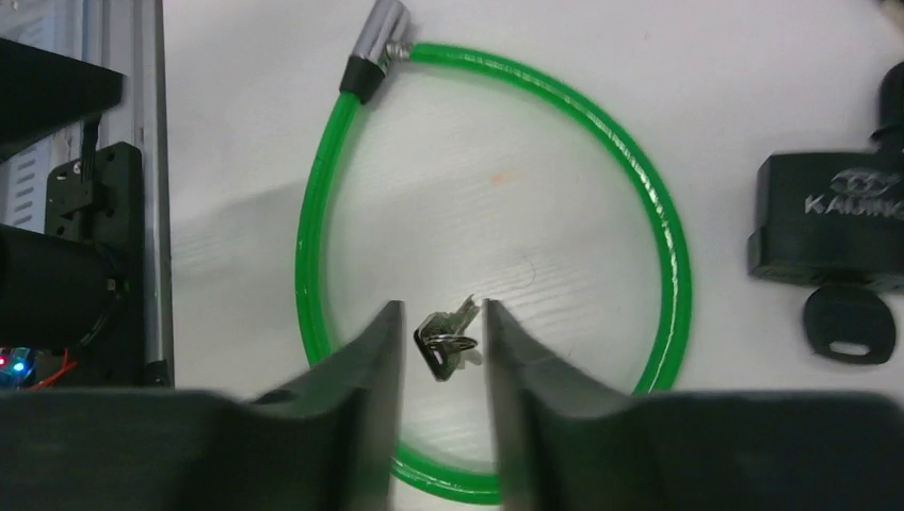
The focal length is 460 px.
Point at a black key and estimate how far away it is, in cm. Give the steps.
Location: (848, 326)
Edge pixels: (849, 286), (849, 363)
Span in the image = 363 − 286 = 77 px
Actual span ≈ 2.7 cm
Distance from the camera = focal length × actual span / span in the image = 460 × 2.7 / 77 = 16.1 cm
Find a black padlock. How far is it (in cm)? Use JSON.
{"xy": [825, 224], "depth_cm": 16.4}
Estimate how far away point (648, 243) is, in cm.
20.4
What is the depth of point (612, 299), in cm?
20.2
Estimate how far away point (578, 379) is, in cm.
8.4
